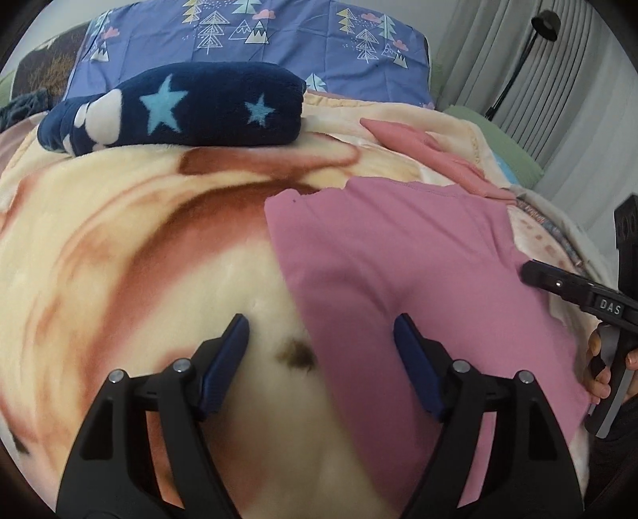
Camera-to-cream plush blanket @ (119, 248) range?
about 11.1 cm
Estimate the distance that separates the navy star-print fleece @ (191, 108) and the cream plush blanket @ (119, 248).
about 13.4 cm
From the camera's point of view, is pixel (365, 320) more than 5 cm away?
yep
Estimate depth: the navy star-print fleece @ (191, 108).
about 16.4 cm
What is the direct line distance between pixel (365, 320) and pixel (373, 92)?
about 95.2 cm
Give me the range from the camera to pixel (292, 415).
about 9.0 cm
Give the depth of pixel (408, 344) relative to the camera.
about 9.7 cm
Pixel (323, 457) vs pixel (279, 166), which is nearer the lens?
pixel (323, 457)
